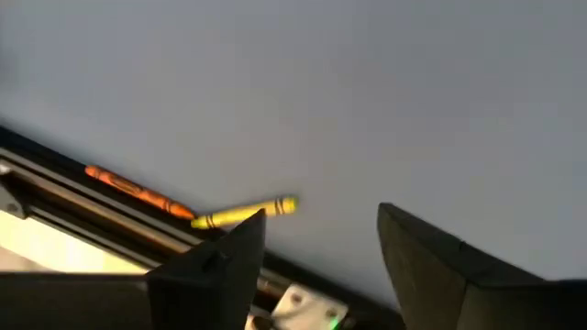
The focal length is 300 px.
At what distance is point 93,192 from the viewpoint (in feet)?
0.75

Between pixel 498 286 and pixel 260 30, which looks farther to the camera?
pixel 260 30

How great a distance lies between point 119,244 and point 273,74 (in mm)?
195

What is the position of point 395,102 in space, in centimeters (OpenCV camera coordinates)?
(5.4, -3.6, 16.1)

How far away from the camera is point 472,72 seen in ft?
0.48

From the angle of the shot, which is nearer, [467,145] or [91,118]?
[467,145]

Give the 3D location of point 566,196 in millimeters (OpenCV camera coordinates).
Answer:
(151, 16, 165)

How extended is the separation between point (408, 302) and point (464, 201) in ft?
0.40

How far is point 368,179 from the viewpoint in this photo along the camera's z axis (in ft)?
0.62

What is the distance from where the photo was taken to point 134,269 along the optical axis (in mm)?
263

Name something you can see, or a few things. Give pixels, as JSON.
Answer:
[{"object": "loose yellow crayon", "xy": [245, 213]}]

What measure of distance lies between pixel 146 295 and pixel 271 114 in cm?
15.6

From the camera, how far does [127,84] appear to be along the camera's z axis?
196 mm

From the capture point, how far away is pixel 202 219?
0.23m

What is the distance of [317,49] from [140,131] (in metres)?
0.14

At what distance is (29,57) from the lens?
20.3cm

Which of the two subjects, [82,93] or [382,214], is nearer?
[382,214]

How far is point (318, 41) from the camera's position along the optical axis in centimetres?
15.5
